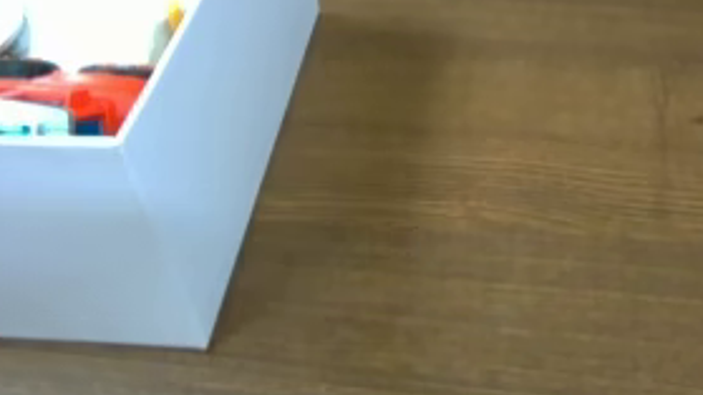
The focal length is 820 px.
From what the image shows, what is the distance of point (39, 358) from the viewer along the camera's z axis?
11.09 inches

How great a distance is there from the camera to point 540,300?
273mm

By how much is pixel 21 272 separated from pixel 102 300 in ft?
0.077

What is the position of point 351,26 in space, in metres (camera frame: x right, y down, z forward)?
(0.001, -0.081, 0.392)

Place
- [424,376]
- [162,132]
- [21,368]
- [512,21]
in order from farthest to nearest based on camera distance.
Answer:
[512,21] > [21,368] > [424,376] > [162,132]

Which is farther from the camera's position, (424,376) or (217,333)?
(217,333)

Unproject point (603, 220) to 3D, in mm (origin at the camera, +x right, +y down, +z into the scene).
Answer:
(94, 8, 294)

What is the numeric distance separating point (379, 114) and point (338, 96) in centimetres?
2.2

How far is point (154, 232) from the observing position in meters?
0.234

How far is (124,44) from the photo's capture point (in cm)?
30.8

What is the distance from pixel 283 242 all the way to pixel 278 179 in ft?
0.106

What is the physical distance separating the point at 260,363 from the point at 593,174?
0.143 meters

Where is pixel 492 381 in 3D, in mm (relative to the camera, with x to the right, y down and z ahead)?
(45, 58, 254)

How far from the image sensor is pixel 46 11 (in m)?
0.304

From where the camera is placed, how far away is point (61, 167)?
216 mm

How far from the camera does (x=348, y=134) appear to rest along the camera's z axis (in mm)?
340

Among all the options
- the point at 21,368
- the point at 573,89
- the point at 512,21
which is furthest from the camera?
the point at 512,21

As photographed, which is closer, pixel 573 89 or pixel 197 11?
pixel 197 11

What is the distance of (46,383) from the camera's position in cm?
27.5

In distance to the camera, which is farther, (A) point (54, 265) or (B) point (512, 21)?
(B) point (512, 21)

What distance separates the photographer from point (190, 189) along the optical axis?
255mm

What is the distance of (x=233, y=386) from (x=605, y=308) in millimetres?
124

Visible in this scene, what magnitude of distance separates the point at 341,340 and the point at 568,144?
0.124 m
